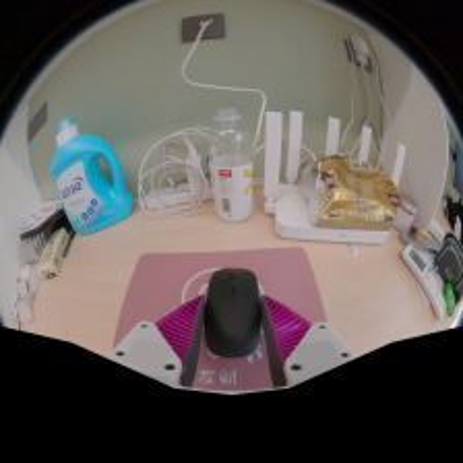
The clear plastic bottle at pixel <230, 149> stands 18.0 centimeters high.
